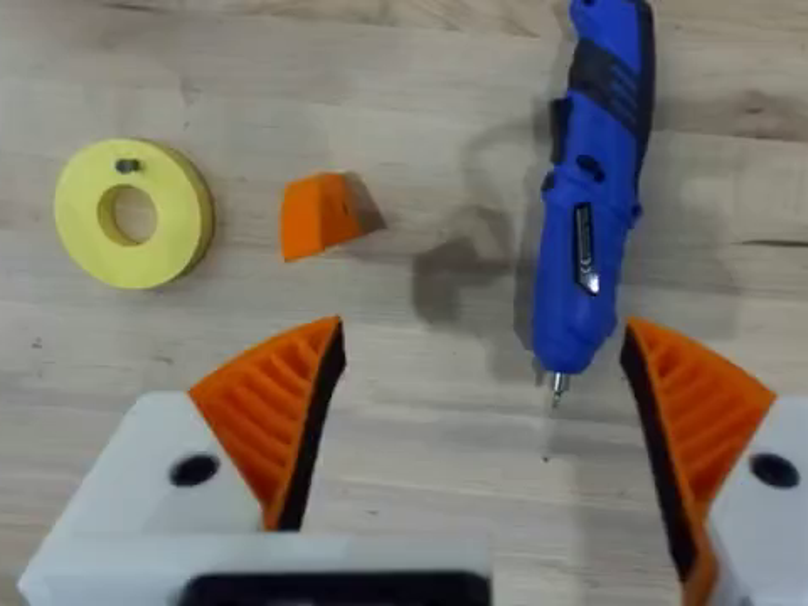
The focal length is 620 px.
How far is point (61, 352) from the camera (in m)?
0.401
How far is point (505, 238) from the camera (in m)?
0.375
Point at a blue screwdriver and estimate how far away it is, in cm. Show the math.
Location: (600, 116)
Endpoints: (542, 196), (639, 207)
Size in the image = sqrt((639 - 542)^2 + (207 - 196)^2) = 98 px
True size ≈ 5.3 cm
Depth = focal length * true size / size in the image = 620 * 5.3 / 98 = 33.5 cm
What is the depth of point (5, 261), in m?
0.391
